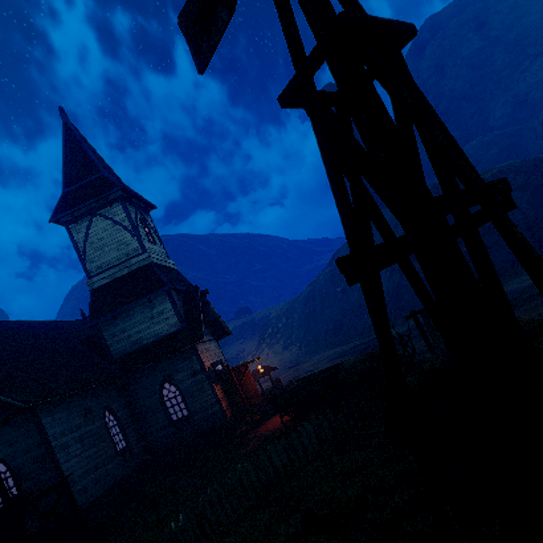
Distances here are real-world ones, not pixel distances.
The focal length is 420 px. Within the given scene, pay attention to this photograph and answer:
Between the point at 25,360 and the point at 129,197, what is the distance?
9.21 m

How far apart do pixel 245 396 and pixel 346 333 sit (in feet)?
108

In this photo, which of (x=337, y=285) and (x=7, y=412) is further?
(x=337, y=285)

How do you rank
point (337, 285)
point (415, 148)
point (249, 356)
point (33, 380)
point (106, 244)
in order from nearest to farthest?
point (415, 148)
point (33, 380)
point (106, 244)
point (337, 285)
point (249, 356)

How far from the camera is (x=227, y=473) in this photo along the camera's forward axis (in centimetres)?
1430

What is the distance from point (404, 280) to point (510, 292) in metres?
19.6

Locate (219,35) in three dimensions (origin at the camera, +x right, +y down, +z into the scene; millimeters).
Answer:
(-560, -2655, 5091)

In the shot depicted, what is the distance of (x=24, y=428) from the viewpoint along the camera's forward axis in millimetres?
15119

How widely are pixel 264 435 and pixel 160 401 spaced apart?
580 centimetres

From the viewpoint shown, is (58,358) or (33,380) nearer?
(33,380)

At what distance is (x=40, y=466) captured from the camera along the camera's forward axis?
48.8ft

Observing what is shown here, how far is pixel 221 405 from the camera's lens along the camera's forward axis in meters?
20.2

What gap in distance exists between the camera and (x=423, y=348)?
19581mm

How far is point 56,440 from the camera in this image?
50.5 feet

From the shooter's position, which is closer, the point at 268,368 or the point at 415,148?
the point at 415,148

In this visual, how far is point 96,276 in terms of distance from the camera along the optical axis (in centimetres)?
2222

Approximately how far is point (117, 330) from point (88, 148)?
32.3ft

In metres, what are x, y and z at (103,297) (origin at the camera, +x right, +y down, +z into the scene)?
(-8.10, 1.36, 21.74)

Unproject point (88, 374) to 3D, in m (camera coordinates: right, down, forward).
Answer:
(-7.89, 4.54, 19.13)

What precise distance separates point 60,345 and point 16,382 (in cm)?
678

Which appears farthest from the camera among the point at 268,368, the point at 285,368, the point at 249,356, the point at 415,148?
the point at 249,356

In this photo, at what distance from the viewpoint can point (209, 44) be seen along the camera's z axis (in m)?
5.28

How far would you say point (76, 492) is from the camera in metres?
15.0
